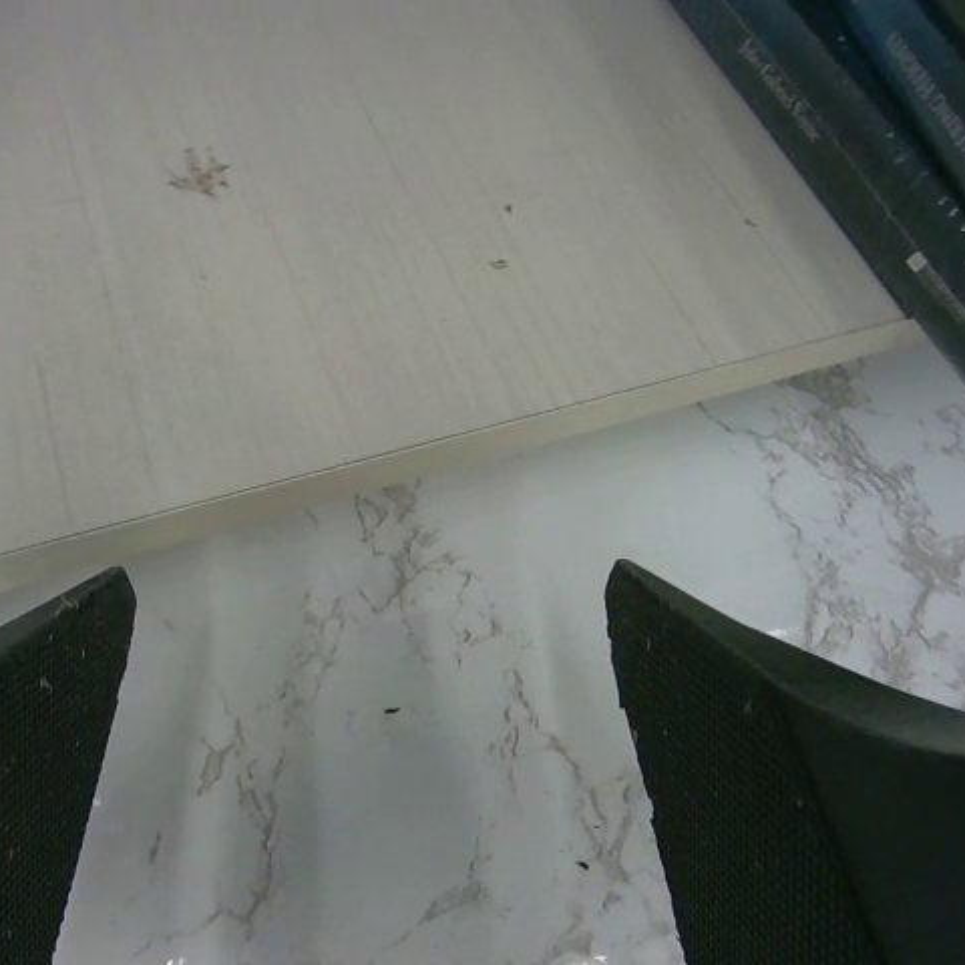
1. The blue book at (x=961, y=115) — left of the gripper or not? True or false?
False.
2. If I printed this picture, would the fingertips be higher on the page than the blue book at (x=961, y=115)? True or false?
False.
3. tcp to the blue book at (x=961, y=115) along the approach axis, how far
9.4 cm.
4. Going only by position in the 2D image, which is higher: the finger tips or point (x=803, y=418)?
Point (x=803, y=418).
